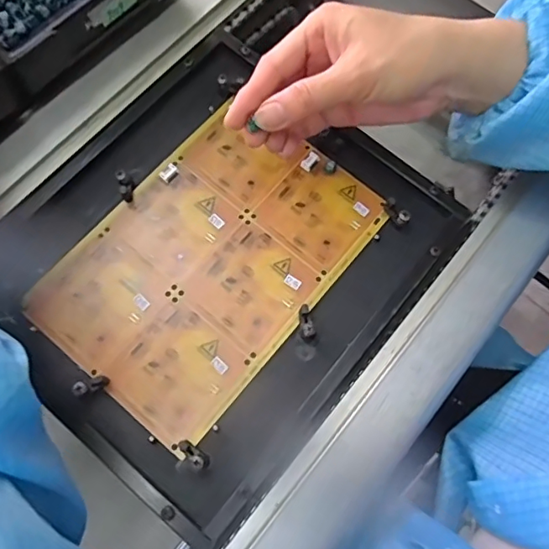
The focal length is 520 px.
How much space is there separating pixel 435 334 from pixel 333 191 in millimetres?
116

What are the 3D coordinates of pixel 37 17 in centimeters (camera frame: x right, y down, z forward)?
(-15.4, -16.7, 33.6)

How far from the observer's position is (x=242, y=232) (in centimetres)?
34.8

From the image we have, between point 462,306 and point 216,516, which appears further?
point 462,306

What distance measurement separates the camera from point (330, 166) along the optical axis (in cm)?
36.0

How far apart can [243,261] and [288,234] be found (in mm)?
35

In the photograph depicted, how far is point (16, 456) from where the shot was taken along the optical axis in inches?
8.72

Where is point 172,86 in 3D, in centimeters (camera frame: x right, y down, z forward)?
(-7.5, -13.8, 38.2)

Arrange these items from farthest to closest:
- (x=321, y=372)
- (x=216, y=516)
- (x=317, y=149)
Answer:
(x=317, y=149) > (x=321, y=372) > (x=216, y=516)

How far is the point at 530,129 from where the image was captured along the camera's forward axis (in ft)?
0.953

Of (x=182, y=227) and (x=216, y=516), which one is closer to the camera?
(x=216, y=516)

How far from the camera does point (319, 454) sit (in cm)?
30.0

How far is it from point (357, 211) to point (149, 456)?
204 mm

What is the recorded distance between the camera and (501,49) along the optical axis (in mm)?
283

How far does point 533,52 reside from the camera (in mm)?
280

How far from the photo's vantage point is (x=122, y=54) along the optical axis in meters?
0.392

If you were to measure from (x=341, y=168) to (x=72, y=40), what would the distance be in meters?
0.195

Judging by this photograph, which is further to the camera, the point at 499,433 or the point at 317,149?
the point at 317,149

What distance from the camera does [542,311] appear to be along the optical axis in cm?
112.1

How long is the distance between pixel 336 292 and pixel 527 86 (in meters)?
0.161

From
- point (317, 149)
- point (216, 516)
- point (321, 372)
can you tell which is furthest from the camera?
point (317, 149)

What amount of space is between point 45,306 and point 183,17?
9.27 inches

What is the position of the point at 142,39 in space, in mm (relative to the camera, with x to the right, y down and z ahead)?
(-100, -177, 392)
